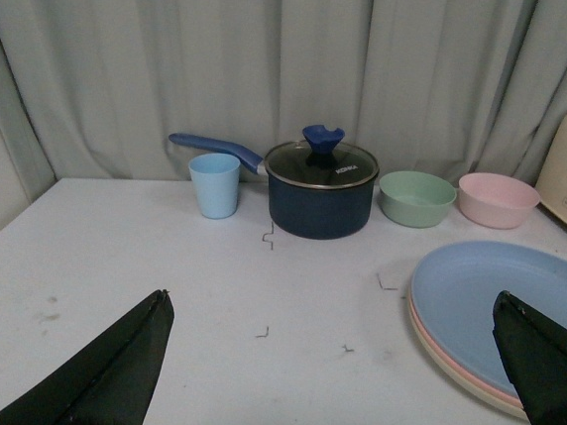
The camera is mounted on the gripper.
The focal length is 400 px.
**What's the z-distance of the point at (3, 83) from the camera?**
581 mm

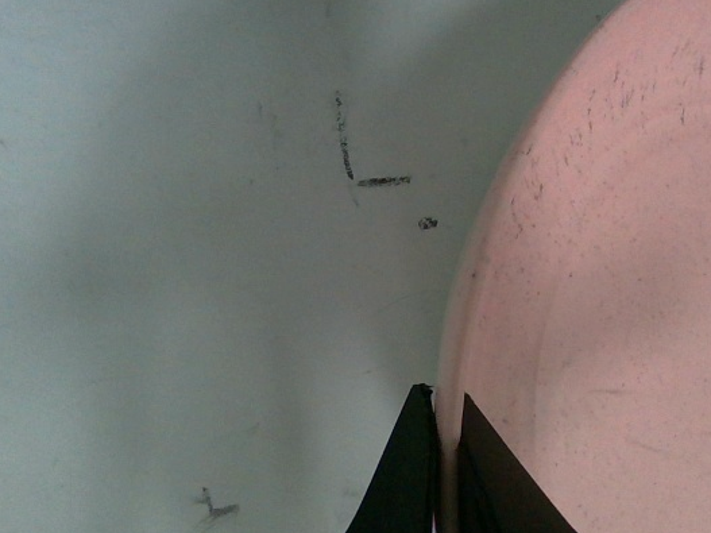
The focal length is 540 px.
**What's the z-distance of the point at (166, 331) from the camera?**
156 mm

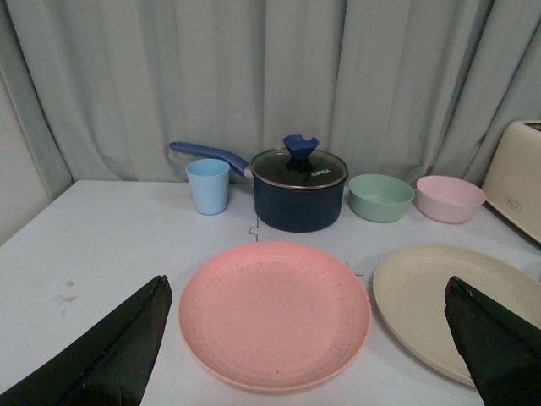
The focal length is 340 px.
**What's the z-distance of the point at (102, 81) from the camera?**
584 mm

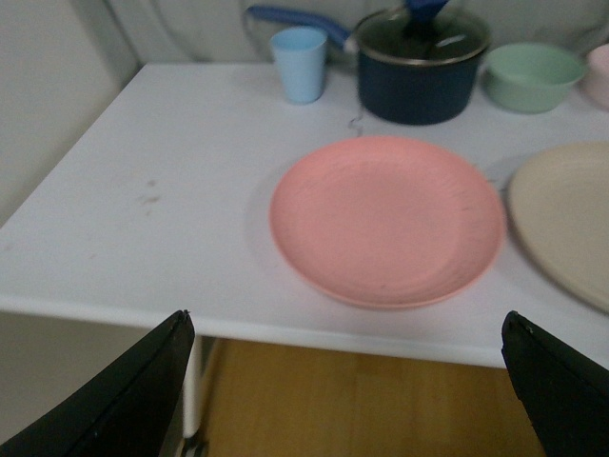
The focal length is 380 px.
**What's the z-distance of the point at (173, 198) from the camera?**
457 mm

